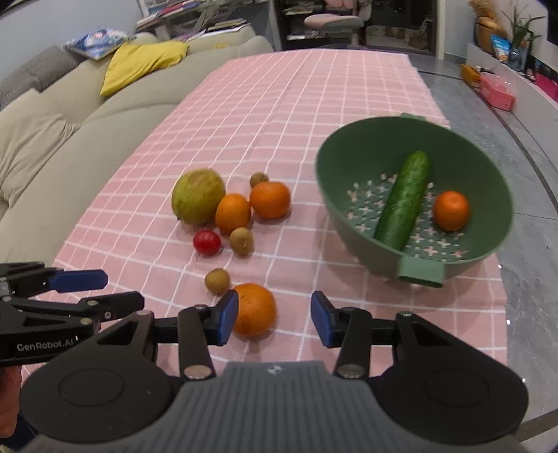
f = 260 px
Operator: Tell me the distance from the camera to the cucumber at column 402, row 200. No need to be exact. Say it as you would aloud.
Robot: two hundred thirty-two millimetres
Operator: Is the camera closer to the lone orange at column 254, row 309 than to the large green fruit at column 198, row 196?
Robot: yes
Operator: What's the camera depth reading for the point at column 429, row 179? No need to be exact. Say it as you would aloud.
Robot: two hundred seventy-eight millimetres
Operator: Which one's nearer, the small orange at column 451, row 210 or the point at column 166, row 107?
Robot: the small orange at column 451, row 210
Operator: Who's closer to the camera, the point at column 352, row 273 or the point at column 226, row 108?
Robot: the point at column 352, row 273
Operator: I'm trying to tell which is farther from the camera, the red tomato at column 206, row 242 or the point at column 152, row 341.
Robot: the red tomato at column 206, row 242
